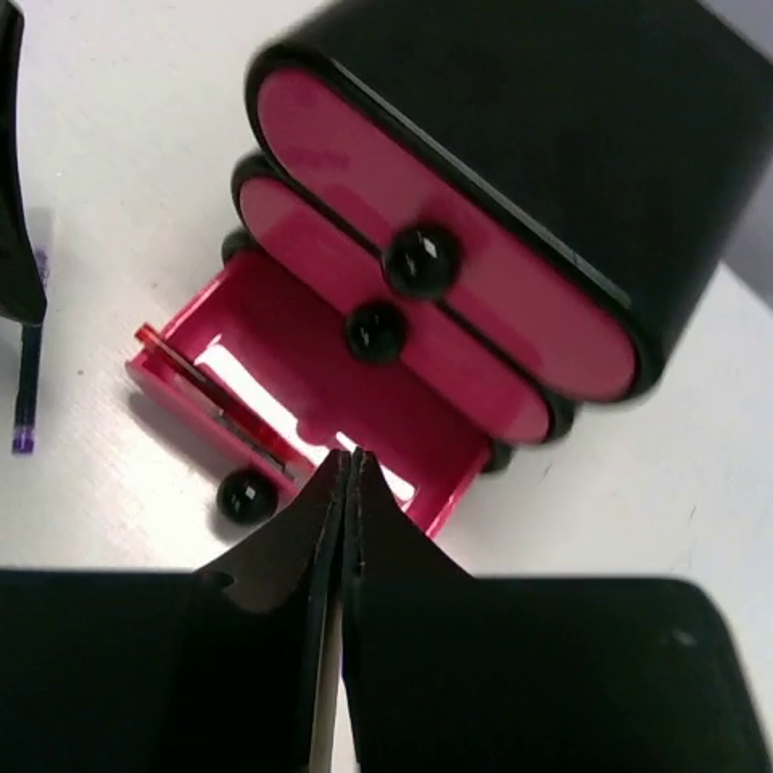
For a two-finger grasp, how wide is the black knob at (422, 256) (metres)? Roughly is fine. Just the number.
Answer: 0.03
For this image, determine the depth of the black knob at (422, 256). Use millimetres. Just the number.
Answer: 227
